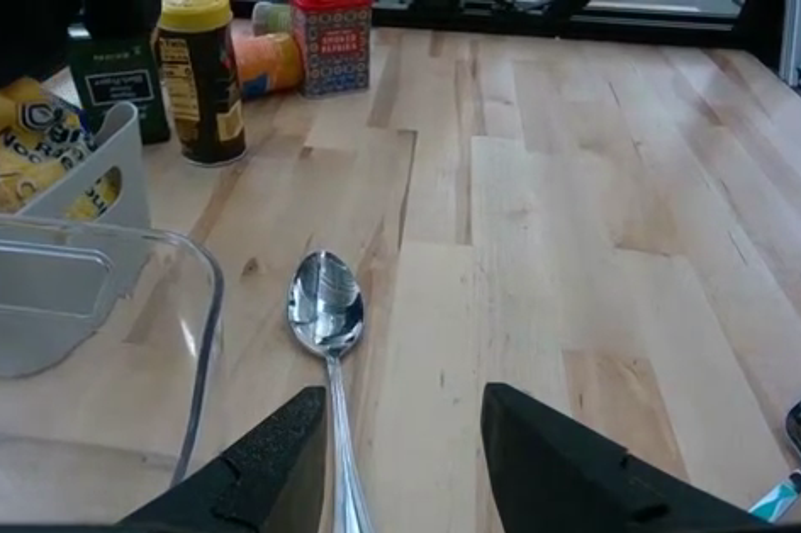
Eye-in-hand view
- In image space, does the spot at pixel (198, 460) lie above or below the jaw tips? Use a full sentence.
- The spot at pixel (198, 460) appears below the jaw tips in the image.
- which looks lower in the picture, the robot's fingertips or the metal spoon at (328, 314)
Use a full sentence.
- In the picture, the robot's fingertips appear lower than the metal spoon at (328, 314).
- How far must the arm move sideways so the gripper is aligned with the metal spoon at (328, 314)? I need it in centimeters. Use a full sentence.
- The lateral move that lines the hand up with the metal spoon at (328, 314) is 2.4 cm to the left.
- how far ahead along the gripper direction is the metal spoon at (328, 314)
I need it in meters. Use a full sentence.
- Along the tool axis, the metal spoon at (328, 314) sits beyond the tool tip by 0.156 m.
